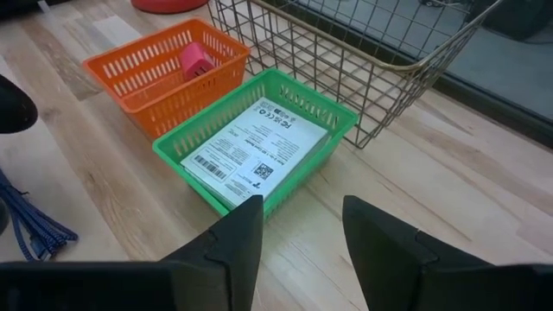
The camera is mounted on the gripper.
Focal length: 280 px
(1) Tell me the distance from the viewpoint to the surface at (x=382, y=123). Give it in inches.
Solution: 11.7
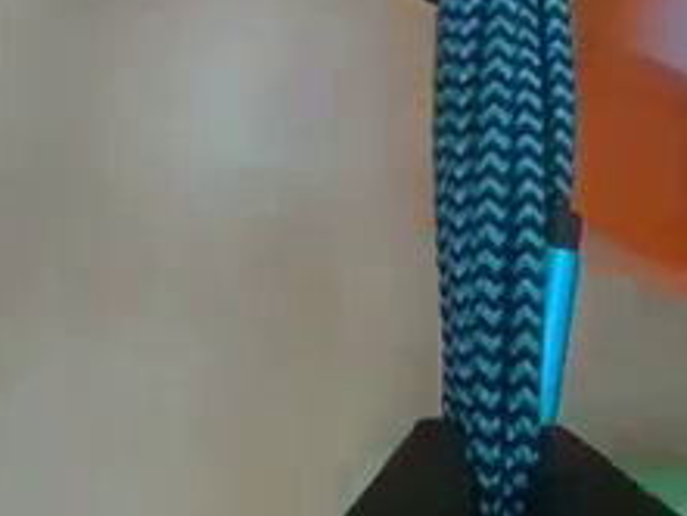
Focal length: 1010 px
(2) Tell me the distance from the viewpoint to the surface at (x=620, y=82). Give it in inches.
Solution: 8.8
